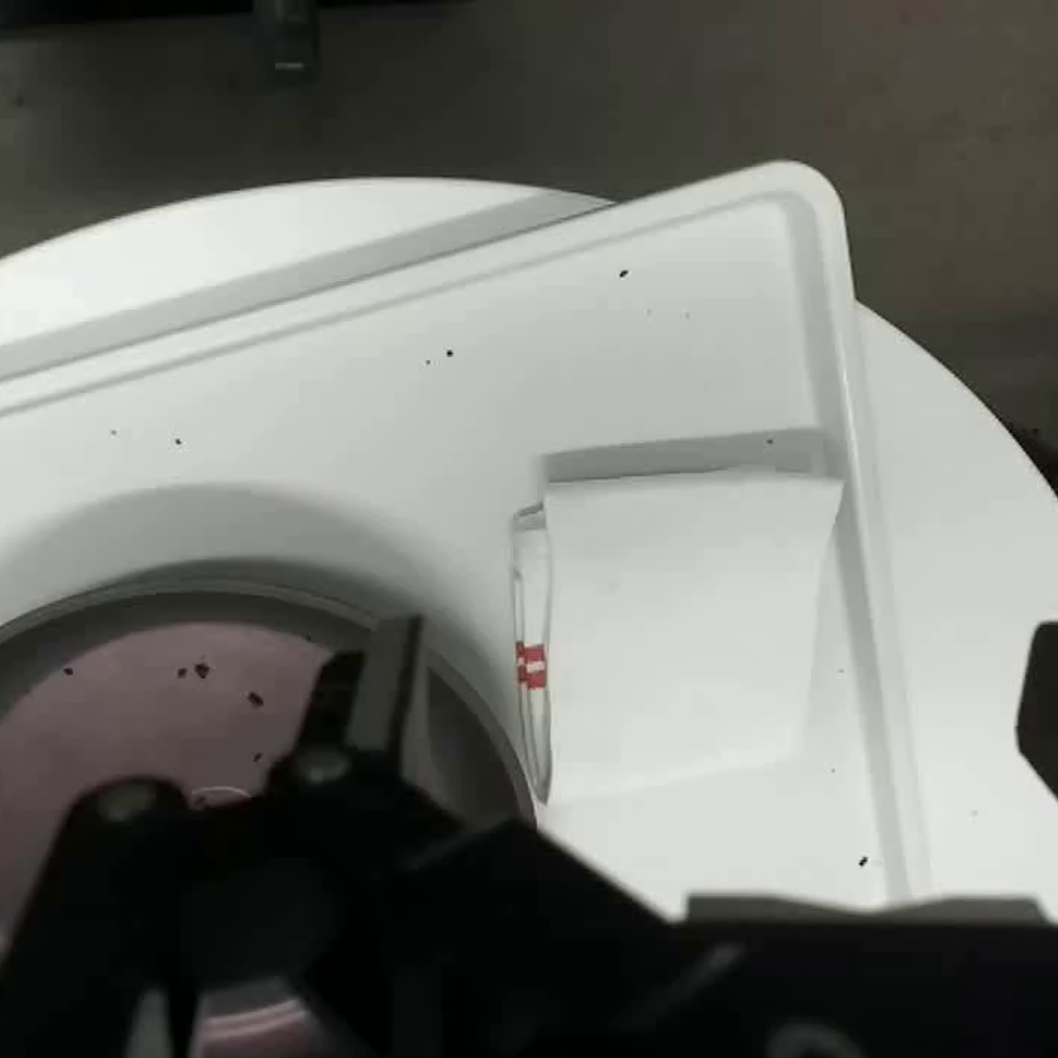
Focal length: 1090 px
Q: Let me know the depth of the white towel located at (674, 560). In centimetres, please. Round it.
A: About 54 centimetres
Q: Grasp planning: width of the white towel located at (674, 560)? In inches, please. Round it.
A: About 6 inches
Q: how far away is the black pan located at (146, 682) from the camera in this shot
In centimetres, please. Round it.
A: About 52 centimetres
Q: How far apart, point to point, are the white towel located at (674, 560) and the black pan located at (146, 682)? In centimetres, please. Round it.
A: About 26 centimetres
